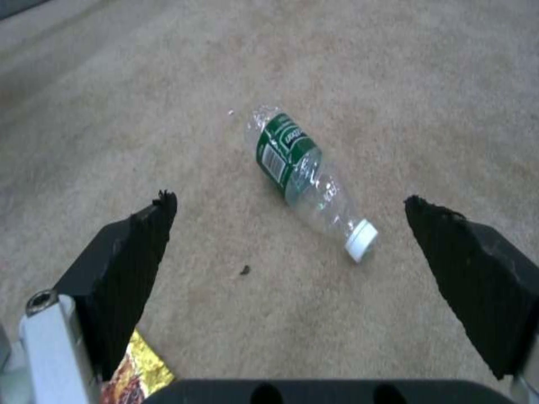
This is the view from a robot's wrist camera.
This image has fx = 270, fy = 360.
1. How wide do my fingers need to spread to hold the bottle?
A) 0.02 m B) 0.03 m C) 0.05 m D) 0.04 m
C) 0.05 m
